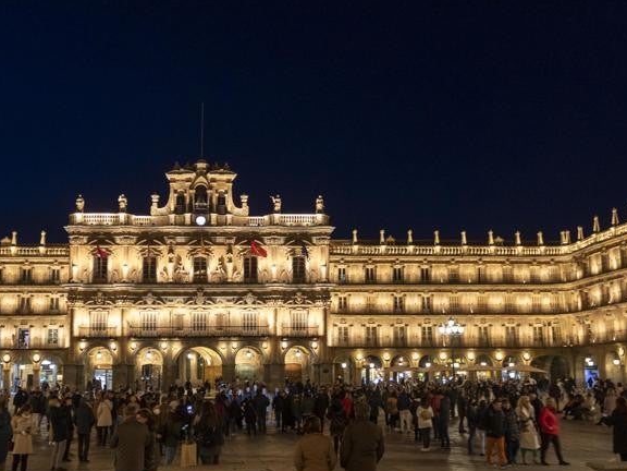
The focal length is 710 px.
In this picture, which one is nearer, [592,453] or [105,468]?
[105,468]

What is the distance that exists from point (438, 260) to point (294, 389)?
38.9m

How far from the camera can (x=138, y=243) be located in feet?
183

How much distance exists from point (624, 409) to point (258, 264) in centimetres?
4433

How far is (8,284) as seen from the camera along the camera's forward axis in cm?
5888

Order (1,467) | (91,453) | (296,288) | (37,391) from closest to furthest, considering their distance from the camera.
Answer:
(1,467), (91,453), (37,391), (296,288)

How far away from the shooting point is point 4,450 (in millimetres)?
9304

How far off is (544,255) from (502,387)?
39.2 m

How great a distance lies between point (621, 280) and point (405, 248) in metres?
16.8

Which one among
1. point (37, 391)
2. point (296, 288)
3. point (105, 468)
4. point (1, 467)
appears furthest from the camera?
point (296, 288)

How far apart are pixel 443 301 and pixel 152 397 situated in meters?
47.4

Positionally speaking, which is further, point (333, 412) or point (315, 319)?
point (315, 319)

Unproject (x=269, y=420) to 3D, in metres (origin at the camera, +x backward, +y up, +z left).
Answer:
(-32.27, -8.42, 2.04)

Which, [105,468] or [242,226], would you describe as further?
[242,226]

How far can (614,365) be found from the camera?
58879 millimetres

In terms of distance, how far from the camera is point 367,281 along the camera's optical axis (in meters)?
65.3

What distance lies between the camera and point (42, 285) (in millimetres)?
59179

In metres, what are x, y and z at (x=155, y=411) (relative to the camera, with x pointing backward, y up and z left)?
(-13.84, -3.53, 3.16)

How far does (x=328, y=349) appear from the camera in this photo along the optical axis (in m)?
56.8

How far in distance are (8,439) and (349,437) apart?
4.81 meters

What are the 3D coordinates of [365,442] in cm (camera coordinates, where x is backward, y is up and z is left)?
(-840, -240, -58)

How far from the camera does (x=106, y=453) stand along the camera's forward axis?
56.3 ft

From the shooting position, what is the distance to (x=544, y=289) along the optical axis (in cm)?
6634
